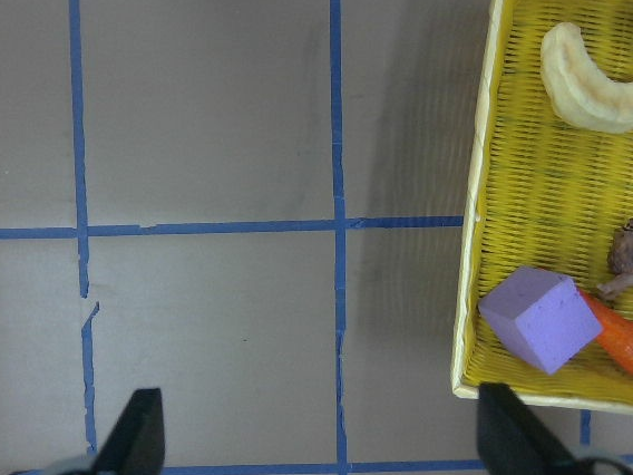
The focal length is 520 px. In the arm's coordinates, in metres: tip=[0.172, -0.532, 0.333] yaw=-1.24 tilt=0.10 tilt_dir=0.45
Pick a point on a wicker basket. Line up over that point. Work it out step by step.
Wicker basket: at (549, 195)
Where the gripper would land: (297, 271)
Offset right in the picture ~ 0.238 m
Offset up in the picture ~ 0.069 m
Picture right, in the arm's axes = (cos(yaw), sin(yaw)) = (cos(-1.24), sin(-1.24)) = (0.325, -0.946)
Picture up, in the arm's axes = (-sin(yaw), cos(yaw)) = (0.946, 0.325)
Move = offset right * picture right + offset up * picture up = 0.238 * (0.325, -0.946) + 0.069 * (0.946, 0.325) = (0.143, -0.203) m
Target = tip + move = (0.172, -0.532) + (0.143, -0.203) = (0.315, -0.735) m
Distance to move = sqrt(0.143**2 + (-0.203)**2) = 0.248 m
Lined up already (within 0.02 m)? 0.248 >= 0.02, so no
